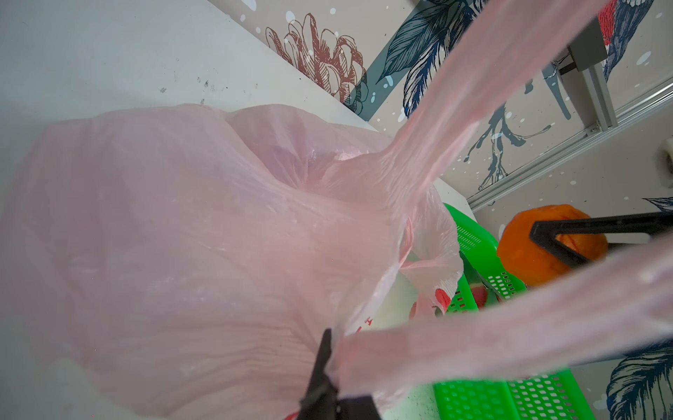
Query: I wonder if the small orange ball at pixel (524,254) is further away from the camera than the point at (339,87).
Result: No.
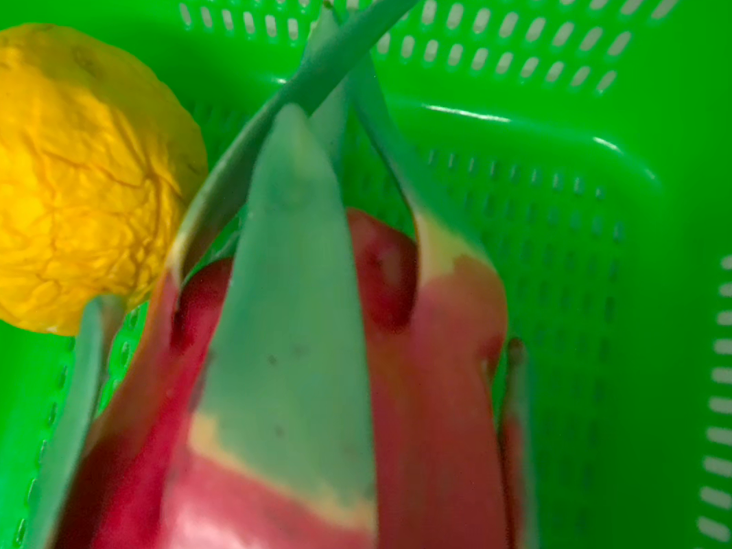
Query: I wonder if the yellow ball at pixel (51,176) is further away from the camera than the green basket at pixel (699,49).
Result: No.
